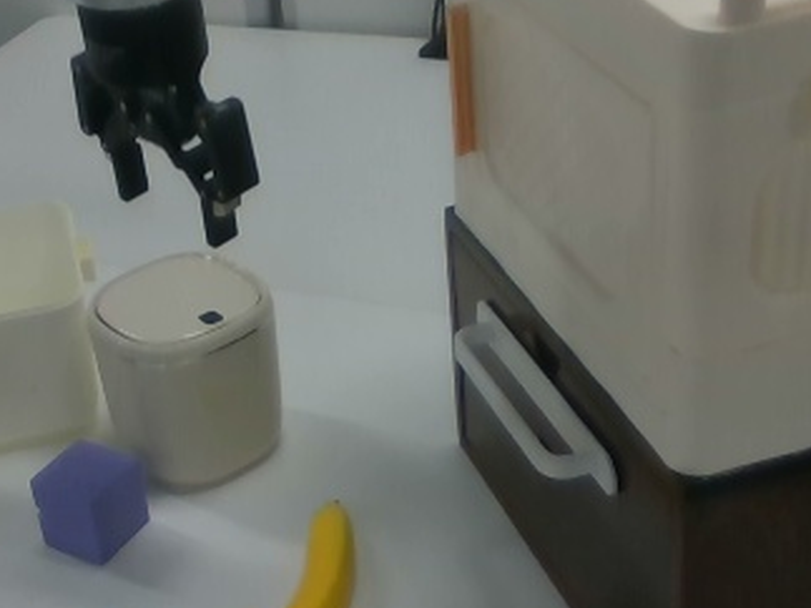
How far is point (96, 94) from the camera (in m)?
0.99
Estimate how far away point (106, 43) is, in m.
0.89
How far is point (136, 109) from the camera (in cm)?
95.2
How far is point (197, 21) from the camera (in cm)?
90.3
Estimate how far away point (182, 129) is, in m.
0.93
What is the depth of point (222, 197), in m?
0.92
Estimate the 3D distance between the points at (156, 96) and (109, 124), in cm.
6.0
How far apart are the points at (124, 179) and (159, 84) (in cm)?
12.6
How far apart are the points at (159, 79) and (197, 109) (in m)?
0.03
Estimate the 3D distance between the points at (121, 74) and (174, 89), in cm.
3.3
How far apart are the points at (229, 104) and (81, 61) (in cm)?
12.5
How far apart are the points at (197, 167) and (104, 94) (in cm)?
10.5
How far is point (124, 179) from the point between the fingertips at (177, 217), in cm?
4.7
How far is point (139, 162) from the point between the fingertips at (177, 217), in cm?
5.0
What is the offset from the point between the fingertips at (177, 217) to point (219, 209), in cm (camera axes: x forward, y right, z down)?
-5.8, 2.8, 0.1
